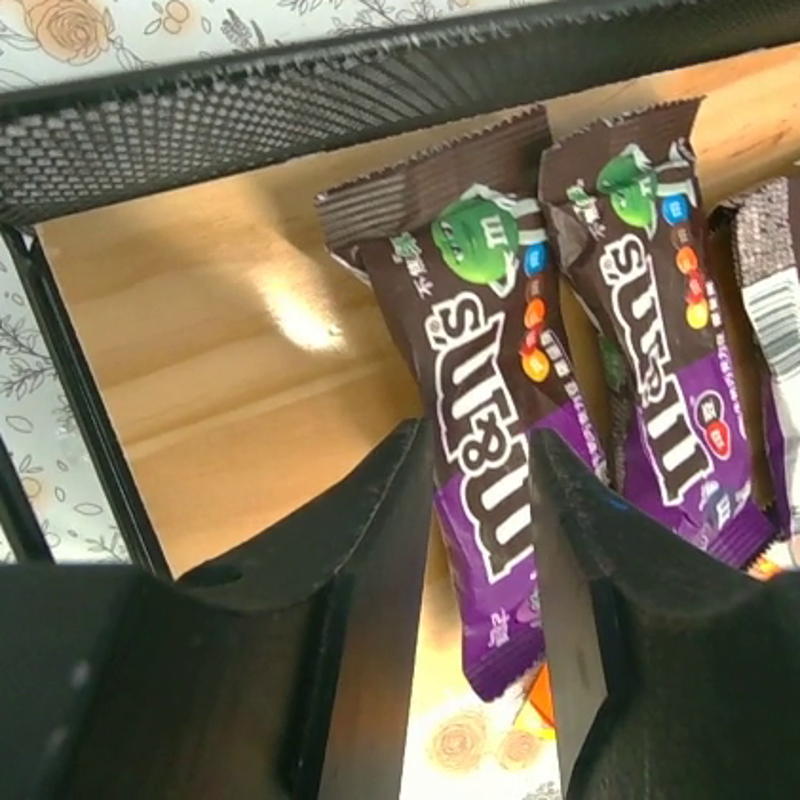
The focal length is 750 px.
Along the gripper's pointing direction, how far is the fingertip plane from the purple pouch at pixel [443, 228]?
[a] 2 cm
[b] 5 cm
[b]
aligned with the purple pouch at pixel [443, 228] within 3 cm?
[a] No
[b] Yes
[b]
